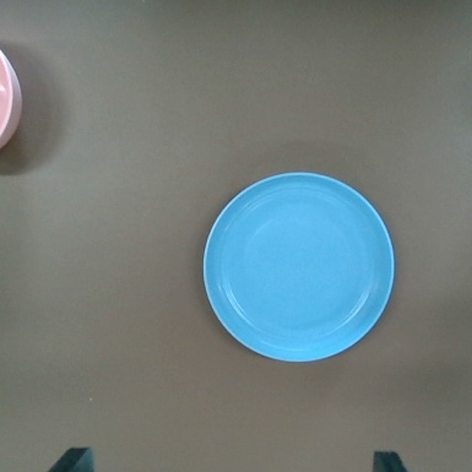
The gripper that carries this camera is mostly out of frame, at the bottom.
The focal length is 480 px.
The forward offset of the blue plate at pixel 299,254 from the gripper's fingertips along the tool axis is 35.5 centimetres.
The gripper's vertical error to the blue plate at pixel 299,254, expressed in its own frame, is 5.7 centimetres up.
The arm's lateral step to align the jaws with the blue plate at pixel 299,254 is 4.7 centimetres to the right.
